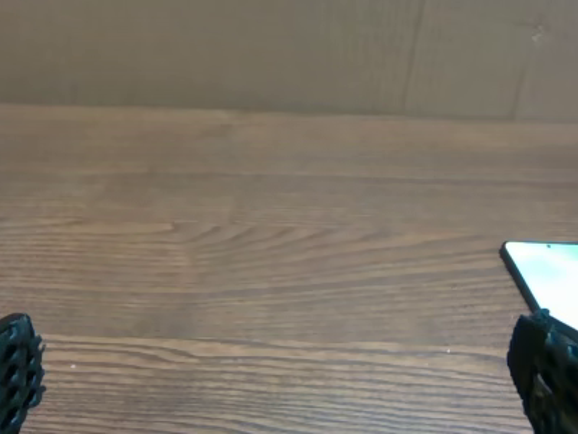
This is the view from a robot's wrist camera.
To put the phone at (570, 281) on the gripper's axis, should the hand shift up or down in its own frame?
Shift down.
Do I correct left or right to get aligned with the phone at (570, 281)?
It's right for the phone at (570, 281).
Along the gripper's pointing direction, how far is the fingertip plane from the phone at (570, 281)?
0.200 m forward.
